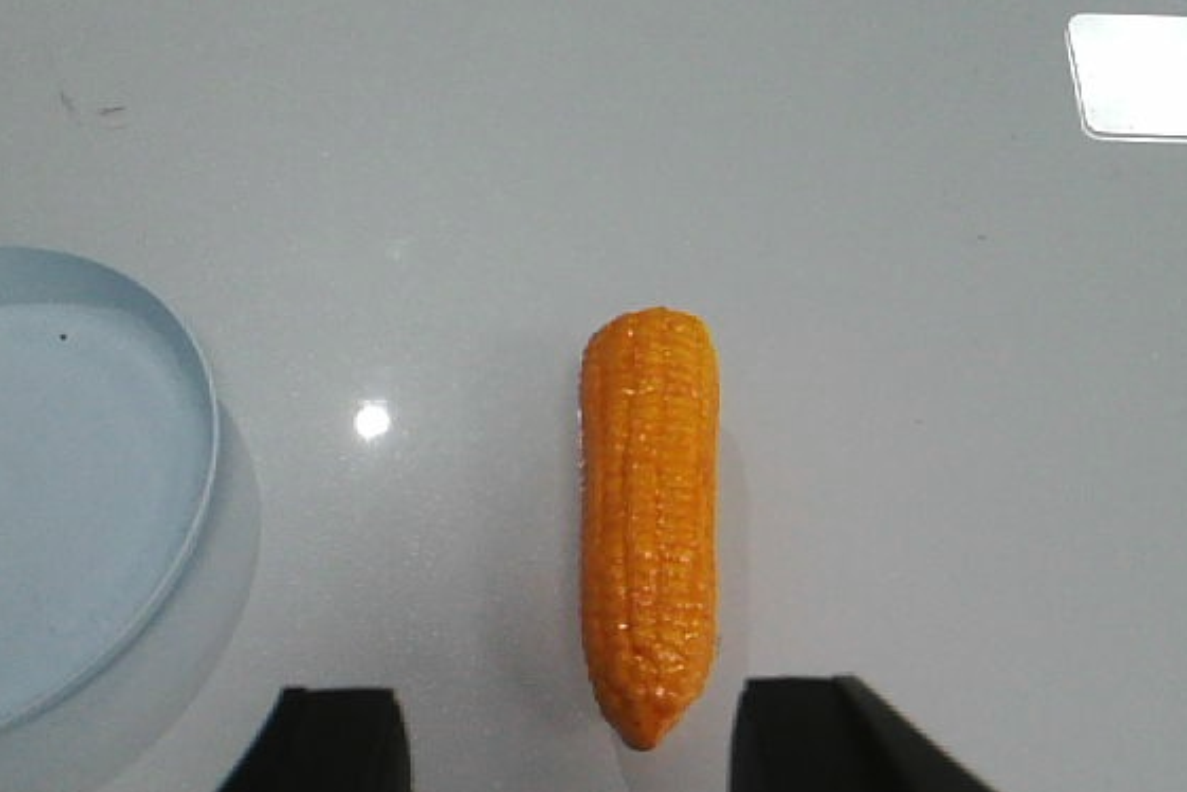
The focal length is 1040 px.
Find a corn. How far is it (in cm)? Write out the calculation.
Location: (650, 369)
Opposite edges: (649, 310), (649, 748)
Apparent size = 748 - 310 = 438 px
Real size ≈ 13.3 cm
Distance = focal length · real size / apparent size = 1040 · 13.3 / 438 = 31.6 cm
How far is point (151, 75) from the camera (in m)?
0.447
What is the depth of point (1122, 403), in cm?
35.4
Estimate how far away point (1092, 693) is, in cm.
31.0
